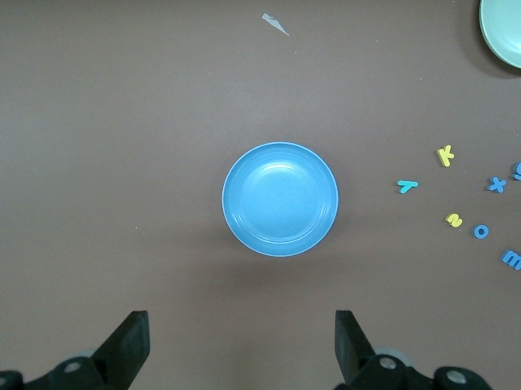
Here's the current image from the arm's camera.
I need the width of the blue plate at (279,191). 0.197 m.
